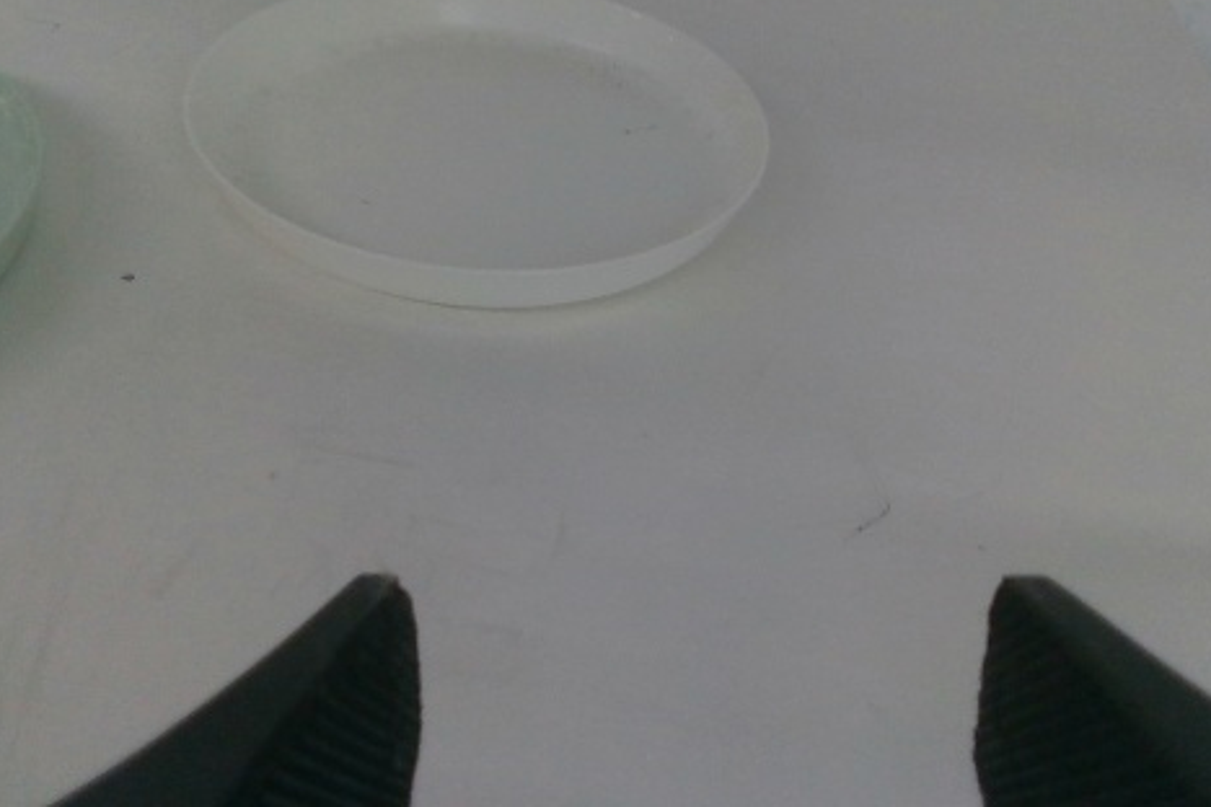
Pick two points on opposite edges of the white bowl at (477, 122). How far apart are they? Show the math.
Actual span ≈ 18.6 cm
Opposite edges: (185, 130), (767, 155)
Span in the image = √((767 − 185)² + (155 − 130)²) = 583 px
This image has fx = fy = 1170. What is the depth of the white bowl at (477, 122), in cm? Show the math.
Depth = focal length × actual span ÷ span in the image = 1170 × 18.6 ÷ 583 = 37.3 cm
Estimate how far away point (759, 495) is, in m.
0.303
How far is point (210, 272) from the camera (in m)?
0.339
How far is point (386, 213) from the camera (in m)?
0.368
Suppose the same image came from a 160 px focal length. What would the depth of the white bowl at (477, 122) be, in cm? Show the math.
Depth = focal length × actual span ÷ span in the image = 160 × 18.6 ÷ 583 = 5.1 cm
